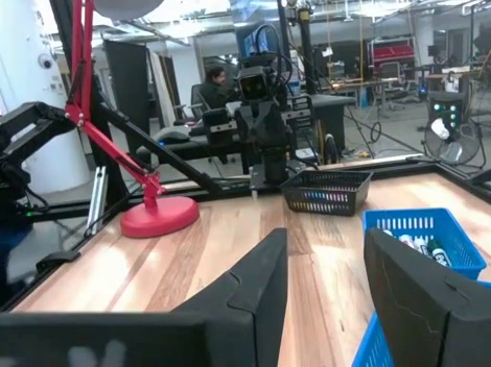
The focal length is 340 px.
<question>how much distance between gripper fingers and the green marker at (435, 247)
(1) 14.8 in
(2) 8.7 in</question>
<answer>1</answer>
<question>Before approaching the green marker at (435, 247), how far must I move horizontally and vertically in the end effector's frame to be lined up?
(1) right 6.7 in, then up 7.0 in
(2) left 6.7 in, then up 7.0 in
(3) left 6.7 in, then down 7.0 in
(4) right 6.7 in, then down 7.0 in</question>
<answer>4</answer>
